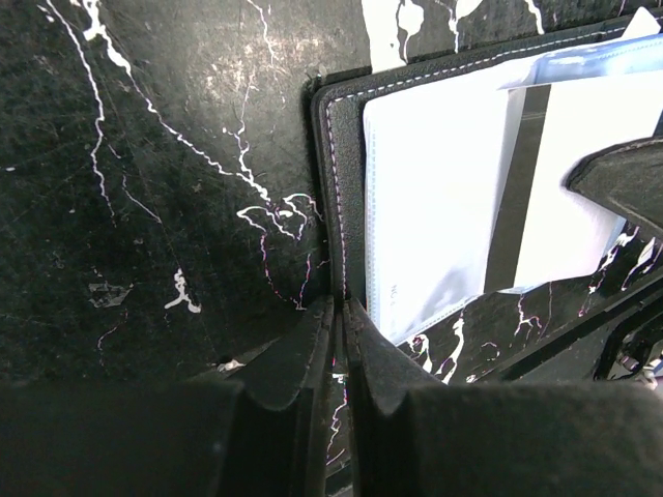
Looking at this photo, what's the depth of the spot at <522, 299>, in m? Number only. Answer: 0.214
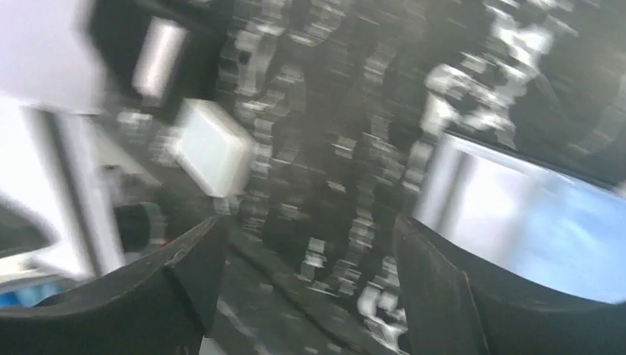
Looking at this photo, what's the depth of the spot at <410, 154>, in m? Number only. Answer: 0.327
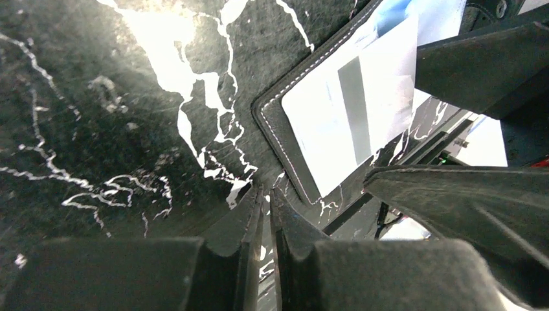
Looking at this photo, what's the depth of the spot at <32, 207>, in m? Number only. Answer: 0.082
